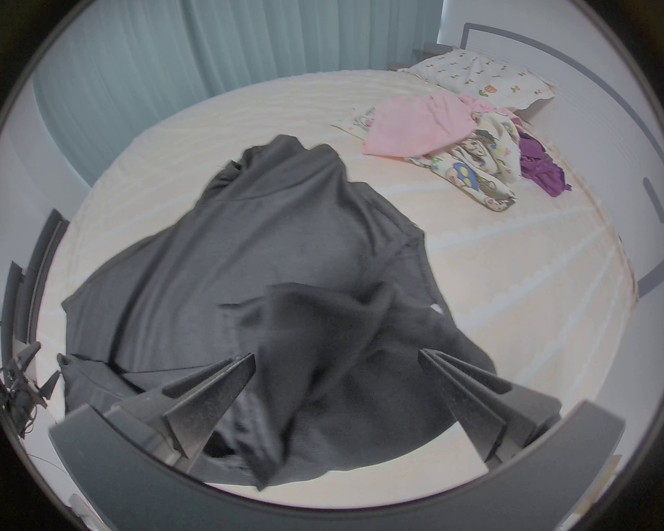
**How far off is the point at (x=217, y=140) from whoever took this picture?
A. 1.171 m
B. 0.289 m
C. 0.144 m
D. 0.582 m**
B. 0.289 m

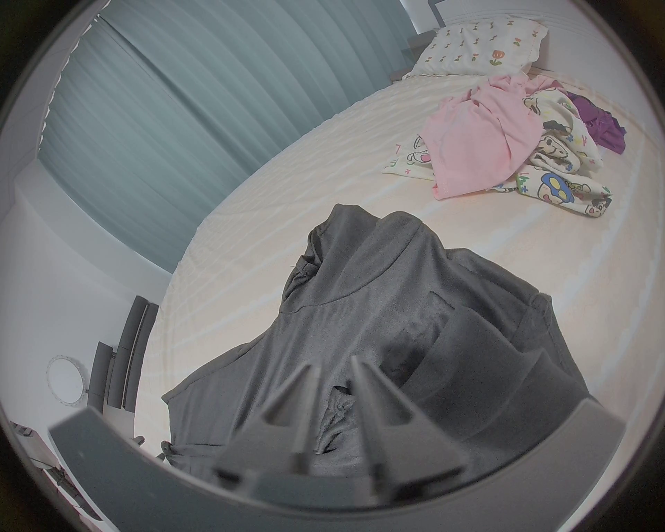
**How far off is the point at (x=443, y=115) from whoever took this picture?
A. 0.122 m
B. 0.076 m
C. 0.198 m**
C. 0.198 m

